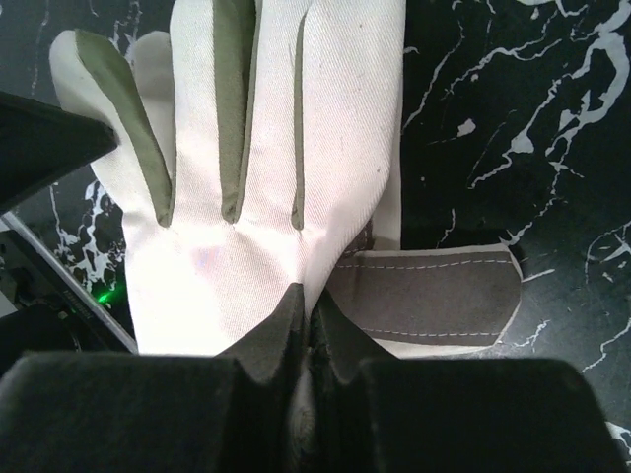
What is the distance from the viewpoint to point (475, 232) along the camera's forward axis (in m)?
0.160

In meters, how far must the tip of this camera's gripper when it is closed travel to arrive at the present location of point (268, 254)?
0.023

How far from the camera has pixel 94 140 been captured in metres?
0.160

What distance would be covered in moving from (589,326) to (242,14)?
17.8 cm

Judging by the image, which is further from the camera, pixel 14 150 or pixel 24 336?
pixel 24 336

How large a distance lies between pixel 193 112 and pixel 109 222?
15.7cm

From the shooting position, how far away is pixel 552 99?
13.5 cm

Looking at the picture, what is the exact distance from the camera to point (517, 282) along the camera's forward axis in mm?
149

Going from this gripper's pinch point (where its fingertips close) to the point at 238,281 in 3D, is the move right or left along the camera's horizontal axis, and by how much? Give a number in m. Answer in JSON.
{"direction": "left", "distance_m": 0.030}

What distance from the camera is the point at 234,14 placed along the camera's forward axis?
139 millimetres

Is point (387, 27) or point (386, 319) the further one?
point (386, 319)

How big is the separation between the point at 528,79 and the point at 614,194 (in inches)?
2.00

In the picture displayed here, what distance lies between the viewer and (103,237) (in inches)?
10.99

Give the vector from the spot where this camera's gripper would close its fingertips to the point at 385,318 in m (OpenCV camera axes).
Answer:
(0.032, 0.014, 0.019)

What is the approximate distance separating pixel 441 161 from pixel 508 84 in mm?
36

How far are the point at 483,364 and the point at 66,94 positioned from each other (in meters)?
0.184

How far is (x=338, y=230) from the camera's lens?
13.2 centimetres

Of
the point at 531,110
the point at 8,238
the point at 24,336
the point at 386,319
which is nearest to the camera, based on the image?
the point at 531,110

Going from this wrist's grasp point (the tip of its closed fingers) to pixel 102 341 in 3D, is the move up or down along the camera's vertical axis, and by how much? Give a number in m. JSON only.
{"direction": "down", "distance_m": 0.060}

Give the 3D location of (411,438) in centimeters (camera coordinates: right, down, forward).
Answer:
(0.7, 1.5, 3.0)

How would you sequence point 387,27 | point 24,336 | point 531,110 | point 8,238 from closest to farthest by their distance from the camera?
point 387,27
point 531,110
point 24,336
point 8,238

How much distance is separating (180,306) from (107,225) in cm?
13.2

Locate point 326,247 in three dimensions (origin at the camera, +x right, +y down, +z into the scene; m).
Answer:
(0.004, 0.002, 0.136)

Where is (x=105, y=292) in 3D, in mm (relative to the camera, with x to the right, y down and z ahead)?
(-162, 40, 297)

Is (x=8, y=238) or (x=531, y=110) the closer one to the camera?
(x=531, y=110)

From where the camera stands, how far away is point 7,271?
1.089 feet

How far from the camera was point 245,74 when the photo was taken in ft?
0.483
